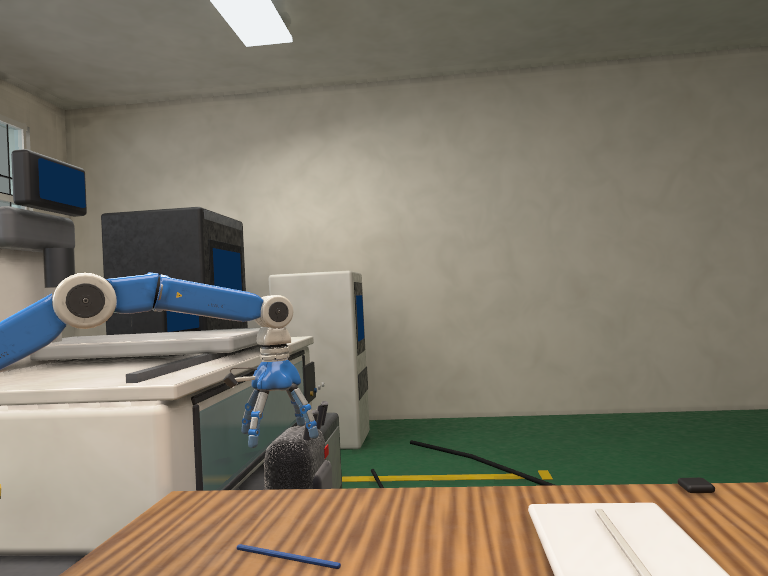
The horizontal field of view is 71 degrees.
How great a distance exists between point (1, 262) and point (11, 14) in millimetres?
2979

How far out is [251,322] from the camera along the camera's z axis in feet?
19.381

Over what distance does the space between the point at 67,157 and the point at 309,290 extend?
141.48 inches

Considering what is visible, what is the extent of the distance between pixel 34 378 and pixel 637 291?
205.35 inches

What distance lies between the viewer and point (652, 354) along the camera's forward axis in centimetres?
547.9

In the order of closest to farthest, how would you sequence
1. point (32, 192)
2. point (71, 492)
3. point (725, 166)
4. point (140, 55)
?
1. point (71, 492)
2. point (32, 192)
3. point (140, 55)
4. point (725, 166)

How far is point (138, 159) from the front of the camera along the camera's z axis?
605.3cm

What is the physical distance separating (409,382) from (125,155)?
403.5cm

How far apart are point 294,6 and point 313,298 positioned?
2335mm

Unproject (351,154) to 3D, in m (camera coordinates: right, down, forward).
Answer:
(-0.348, -1.430, 5.808)

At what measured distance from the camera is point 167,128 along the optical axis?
602.1cm

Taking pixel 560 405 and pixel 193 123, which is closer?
pixel 560 405

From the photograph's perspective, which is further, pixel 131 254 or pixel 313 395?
pixel 131 254

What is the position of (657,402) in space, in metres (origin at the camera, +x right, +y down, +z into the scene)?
(2.760, 1.156, 5.471)

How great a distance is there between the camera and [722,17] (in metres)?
4.752

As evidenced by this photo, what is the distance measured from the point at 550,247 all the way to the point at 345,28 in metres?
2.888

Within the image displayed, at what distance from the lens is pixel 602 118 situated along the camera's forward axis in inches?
218.31

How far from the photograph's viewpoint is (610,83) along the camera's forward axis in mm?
5540

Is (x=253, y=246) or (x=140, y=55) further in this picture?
(x=253, y=246)

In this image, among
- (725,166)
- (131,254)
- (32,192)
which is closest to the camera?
(32,192)

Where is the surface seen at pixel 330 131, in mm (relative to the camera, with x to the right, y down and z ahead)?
(-576, -1684, 5833)

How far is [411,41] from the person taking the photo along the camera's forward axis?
490.5 centimetres

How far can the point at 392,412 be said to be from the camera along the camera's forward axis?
574.3 centimetres
